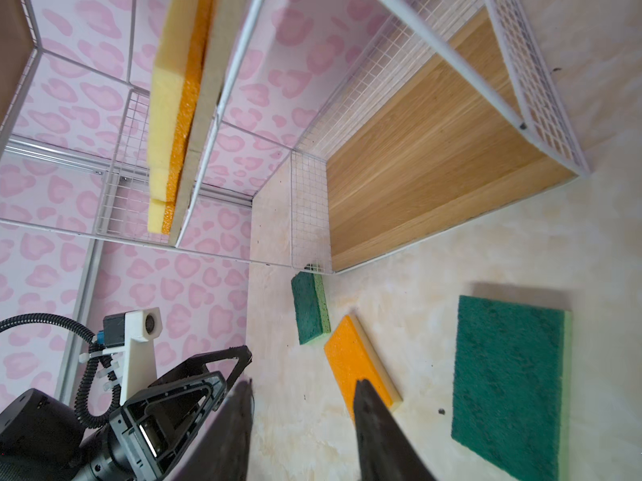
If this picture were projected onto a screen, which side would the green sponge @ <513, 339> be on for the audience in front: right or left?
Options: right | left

right

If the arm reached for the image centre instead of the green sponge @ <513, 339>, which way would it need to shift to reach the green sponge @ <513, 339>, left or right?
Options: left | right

right

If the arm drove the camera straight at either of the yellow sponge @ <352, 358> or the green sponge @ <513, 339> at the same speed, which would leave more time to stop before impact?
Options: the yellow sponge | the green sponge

the yellow sponge

